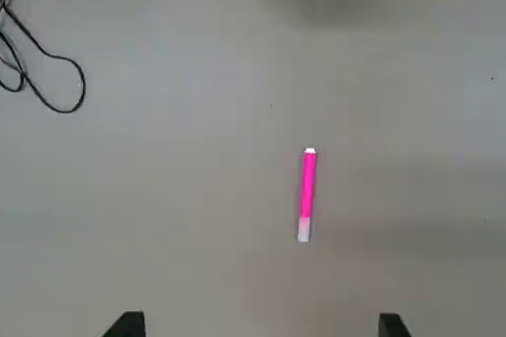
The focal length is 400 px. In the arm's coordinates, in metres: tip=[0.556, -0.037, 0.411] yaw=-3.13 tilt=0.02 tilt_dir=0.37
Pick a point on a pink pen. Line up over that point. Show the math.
Pink pen: at (307, 186)
Where the gripper would land: (291, 186)
Offset right in the image ≈ 0.023 m
Offset up in the image ≈ 0.000 m
Image right, in the arm's axes = (cos(yaw), sin(yaw)) = (cos(-3.13), sin(-3.13)) = (-1.000, -0.012)
Image up, in the arm's axes = (-sin(yaw), cos(yaw)) = (0.012, -1.000)
Move = offset right * image right + offset up * image up = 0.023 * (-1.000, -0.012) + 0.000 * (0.012, -1.000) = (-0.023, 0.000) m
Target = tip + move = (0.556, -0.037) + (-0.023, 0.000) = (0.533, -0.037) m
Length of the move = sqrt((-0.023)^2 + 0.000^2) = 0.023 m
Lined up to begin with (within 0.02 m)? 0.023 >= 0.02, so no
